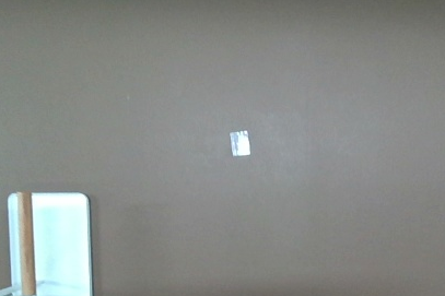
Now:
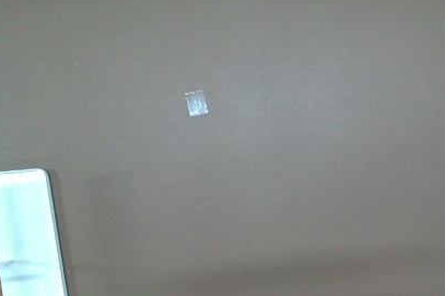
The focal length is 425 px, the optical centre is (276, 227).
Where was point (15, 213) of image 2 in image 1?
[52, 234]
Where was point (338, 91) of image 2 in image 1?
[376, 143]
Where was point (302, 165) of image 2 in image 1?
[336, 211]
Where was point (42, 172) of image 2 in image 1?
[83, 196]
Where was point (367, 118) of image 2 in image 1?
[402, 171]
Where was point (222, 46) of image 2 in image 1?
[270, 92]
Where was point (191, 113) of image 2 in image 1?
[234, 152]
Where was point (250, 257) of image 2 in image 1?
out of view
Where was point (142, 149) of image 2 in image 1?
[183, 182]
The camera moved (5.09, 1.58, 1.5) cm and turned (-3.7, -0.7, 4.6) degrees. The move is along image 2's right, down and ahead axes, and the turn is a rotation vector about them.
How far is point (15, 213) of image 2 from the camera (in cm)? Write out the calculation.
In image 1: (52, 234)
Lens distortion: small
With the camera's turn undone = (52, 234) rotated by (3.7, 0.7, -4.6) degrees = (59, 224)
Shift in x = 59 − 15 = 44 px
Pixels from centre = 59 − 276 = -217 px
Depth = (focal length × move right − pixels from centre × move ahead) / shift = (425 × 5.09 − (-217) × 1.5) / 44 = (2163.25 − (-325.5)) / 44 = 2488.75 / 44 = 56.6 cm
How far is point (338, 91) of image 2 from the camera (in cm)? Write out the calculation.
In image 1: (376, 143)
Lens distortion: small
With the camera's turn undone = (376, 143) rotated by (3.7, 0.7, -4.6) degrees = (375, 106)
Shift in x = 375 − 338 = 37 px
Pixels from centre = 375 − 276 = 99 px
Depth = (focal length × move right − pixels from centre × move ahead) / shift = (425 × 5.09 − 99 × 1.5) / 37 = (2163.25 − 148.5) / 37 = 2014.75 / 37 = 54.5 cm
